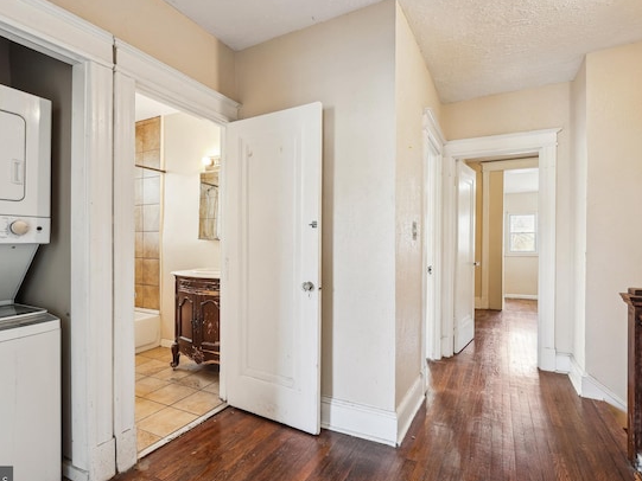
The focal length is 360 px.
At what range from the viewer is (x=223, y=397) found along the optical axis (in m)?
2.64

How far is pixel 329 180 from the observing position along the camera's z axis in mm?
2338

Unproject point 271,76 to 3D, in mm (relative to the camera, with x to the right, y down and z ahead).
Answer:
(-359, -1174, 2557)

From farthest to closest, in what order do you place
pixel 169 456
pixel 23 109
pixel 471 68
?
pixel 471 68 > pixel 169 456 > pixel 23 109

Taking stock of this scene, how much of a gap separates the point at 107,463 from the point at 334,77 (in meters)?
2.51

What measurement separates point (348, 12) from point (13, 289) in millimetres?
2524

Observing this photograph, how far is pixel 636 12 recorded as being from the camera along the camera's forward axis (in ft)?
7.68

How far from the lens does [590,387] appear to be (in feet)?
9.28

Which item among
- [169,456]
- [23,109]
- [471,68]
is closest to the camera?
[23,109]

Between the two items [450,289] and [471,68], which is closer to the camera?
[471,68]

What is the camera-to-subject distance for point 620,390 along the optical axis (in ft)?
8.69

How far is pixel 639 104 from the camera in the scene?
2678 mm

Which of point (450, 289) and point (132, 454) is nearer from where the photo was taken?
point (132, 454)

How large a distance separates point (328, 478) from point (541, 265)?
9.05ft

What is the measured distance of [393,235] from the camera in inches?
84.9

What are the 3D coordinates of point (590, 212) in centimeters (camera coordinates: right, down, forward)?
(206, -21, 281)

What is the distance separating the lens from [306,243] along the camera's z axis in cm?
225

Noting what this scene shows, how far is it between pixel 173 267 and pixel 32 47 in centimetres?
271

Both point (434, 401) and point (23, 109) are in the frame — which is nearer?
point (23, 109)

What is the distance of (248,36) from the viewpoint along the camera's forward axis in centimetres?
251

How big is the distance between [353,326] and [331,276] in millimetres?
340

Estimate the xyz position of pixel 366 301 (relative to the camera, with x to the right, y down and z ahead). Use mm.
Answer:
(276, 377, 2234)

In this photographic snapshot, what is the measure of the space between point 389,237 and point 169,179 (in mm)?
2948
